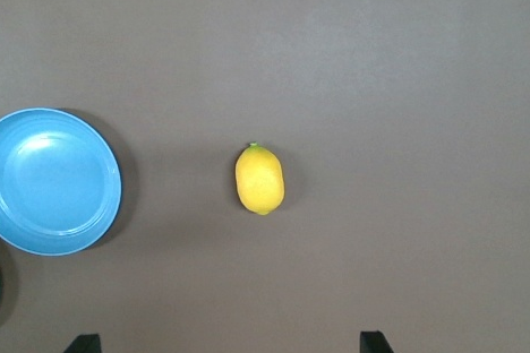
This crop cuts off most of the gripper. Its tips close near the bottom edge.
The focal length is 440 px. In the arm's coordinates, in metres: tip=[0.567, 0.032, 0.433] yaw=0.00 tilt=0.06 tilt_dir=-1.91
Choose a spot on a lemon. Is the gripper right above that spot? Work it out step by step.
Lemon: pixel (259, 177)
Where the gripper would land: (255, 176)
Error right in the picture ≈ 0.005 m
Error up in the picture ≈ -0.001 m
Picture right, in the arm's axes = (cos(yaw), sin(yaw)) = (cos(0.00), sin(0.00)) = (1.000, 0.000)
Picture up, in the arm's axes = (-sin(yaw), cos(yaw)) = (0.000, 1.000)
Move = error right × picture right + error up × picture up = 0.005 × (1.000, 0.000) + (-0.001) × (0.000, 1.000) = (0.005, -0.001) m
Goal = tip + move = (0.567, 0.032) + (0.005, -0.001) = (0.572, 0.031) m
Distance to move = √(0.005² + (-0.001)²) = 0.005 m
Lined up (within 0.02 m)? 0.005 < 0.02, so yes
